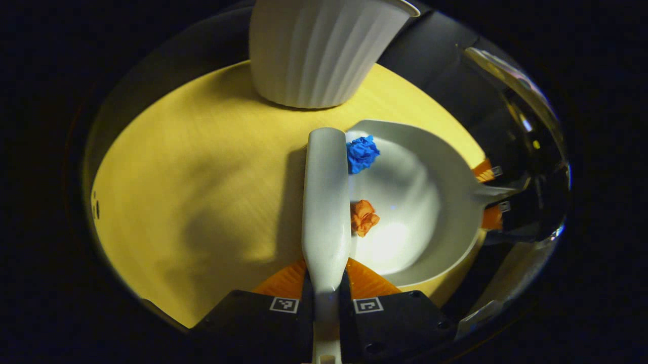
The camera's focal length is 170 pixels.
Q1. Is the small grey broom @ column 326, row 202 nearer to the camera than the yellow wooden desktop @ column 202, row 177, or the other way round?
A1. the small grey broom

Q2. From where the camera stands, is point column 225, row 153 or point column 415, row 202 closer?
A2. point column 225, row 153

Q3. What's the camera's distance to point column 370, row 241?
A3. 16.7 cm

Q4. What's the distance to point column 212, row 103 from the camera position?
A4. 18.1 cm

